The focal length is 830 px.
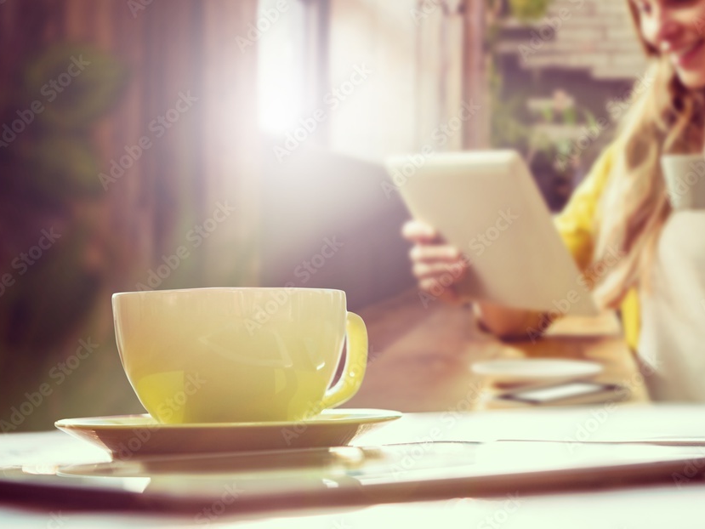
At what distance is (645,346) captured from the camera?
2217 millimetres

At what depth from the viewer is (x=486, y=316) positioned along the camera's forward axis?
193 cm

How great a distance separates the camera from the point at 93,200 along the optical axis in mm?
1539

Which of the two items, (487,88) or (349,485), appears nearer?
(349,485)

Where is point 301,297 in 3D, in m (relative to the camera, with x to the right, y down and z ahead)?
(-0.02, 0.02, 0.40)

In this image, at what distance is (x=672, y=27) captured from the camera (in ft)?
6.84

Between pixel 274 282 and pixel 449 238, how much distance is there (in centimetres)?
60

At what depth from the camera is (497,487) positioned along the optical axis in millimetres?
254

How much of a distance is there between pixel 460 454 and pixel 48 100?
1.34 metres

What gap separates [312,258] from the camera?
87.5 inches

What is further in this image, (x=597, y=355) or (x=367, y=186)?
(x=367, y=186)

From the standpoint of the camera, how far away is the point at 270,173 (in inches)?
80.6

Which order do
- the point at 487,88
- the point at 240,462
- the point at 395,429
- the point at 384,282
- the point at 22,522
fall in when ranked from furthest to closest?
1. the point at 487,88
2. the point at 384,282
3. the point at 395,429
4. the point at 240,462
5. the point at 22,522

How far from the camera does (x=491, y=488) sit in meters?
0.25

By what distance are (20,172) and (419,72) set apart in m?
2.38

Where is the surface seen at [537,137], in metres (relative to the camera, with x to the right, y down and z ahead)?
(0.75, -0.52, 3.37)

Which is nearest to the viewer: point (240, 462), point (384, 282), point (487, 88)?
point (240, 462)

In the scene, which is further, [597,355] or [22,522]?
[597,355]

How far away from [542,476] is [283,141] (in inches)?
76.5

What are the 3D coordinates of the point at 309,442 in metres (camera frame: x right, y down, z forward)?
(-0.02, 0.07, 0.35)

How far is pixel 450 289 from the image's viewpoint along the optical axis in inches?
65.4

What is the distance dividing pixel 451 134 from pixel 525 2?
650 millimetres

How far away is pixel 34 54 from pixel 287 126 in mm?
1047
